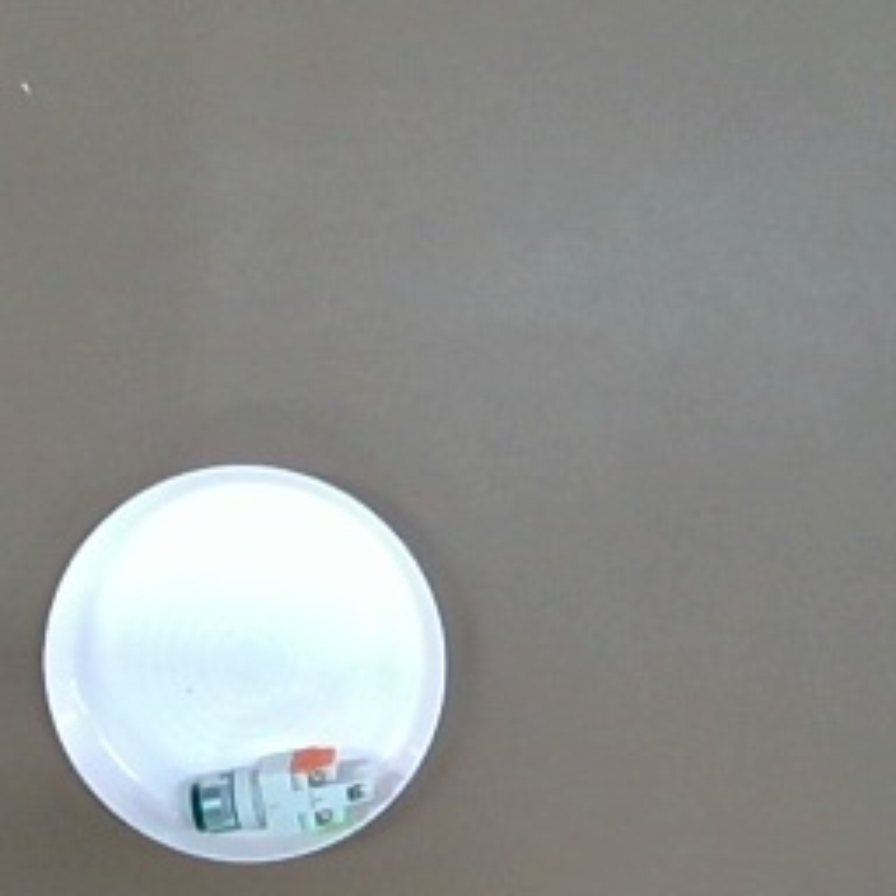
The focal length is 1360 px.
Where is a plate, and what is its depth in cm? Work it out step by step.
Pixel: (243, 621)
Opposite edges: (47, 663), (442, 663)
Apparent size = 442 - 47 = 395 px
Real size ~ 18.3 cm
Distance = focal length * real size / apparent size = 1360 * 18.3 / 395 = 63.0 cm
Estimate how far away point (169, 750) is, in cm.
64.1
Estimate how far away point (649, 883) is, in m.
0.648
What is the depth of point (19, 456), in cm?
63.0
